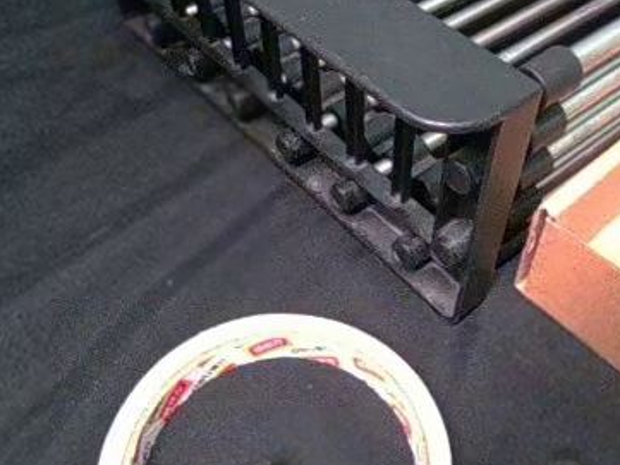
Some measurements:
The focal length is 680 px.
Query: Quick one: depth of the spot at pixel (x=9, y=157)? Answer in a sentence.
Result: The distance from the camera to the spot at pixel (x=9, y=157) is 275 mm.
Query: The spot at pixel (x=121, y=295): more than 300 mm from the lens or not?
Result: No
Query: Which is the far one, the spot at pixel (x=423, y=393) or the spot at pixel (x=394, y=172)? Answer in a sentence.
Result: Comparing how far the spot at pixel (x=423, y=393) and the spot at pixel (x=394, y=172) are from the camera, the farther is the spot at pixel (x=394, y=172).
